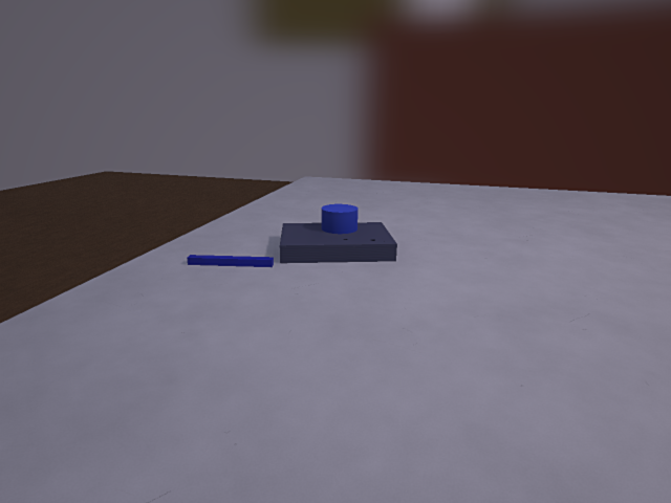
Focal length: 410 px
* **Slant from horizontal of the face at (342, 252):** 90°
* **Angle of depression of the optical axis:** 19°
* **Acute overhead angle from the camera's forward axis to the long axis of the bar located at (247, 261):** 88°
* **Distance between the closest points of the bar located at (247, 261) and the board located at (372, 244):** 7 millimeters
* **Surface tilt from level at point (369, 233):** 0°
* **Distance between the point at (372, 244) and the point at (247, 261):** 126 millimeters
